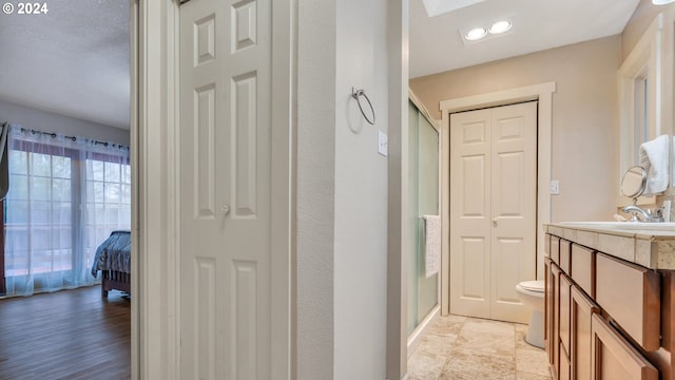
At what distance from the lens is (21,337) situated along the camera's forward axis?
2.70m

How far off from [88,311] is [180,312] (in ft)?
9.04

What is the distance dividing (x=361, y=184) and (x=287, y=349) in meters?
0.69

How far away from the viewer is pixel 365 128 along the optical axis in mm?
1386

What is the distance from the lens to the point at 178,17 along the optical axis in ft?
5.26

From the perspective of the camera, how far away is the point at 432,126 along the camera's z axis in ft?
9.29

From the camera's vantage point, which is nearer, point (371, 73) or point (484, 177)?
point (371, 73)

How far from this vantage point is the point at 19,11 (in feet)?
7.74

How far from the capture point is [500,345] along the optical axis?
7.68 feet

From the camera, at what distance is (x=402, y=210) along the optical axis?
1644mm

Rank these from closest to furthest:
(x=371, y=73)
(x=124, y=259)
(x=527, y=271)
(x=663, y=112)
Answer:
(x=371, y=73) → (x=663, y=112) → (x=527, y=271) → (x=124, y=259)

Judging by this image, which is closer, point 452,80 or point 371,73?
point 371,73

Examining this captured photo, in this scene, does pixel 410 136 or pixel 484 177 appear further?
pixel 484 177

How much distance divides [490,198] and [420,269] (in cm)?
107

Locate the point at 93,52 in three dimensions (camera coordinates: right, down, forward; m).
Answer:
(-2.19, -1.24, 2.95)

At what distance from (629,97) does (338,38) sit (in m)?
2.44

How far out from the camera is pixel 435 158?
2969 mm

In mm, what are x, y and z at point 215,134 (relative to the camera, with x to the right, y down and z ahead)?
(-552, -251, 1486)

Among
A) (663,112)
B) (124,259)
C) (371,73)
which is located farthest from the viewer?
(124,259)

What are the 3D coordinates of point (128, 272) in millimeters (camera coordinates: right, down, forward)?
(-2438, 964, 3822)

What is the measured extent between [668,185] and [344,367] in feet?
6.01

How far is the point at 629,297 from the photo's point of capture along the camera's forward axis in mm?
667

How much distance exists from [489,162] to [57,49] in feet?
13.0
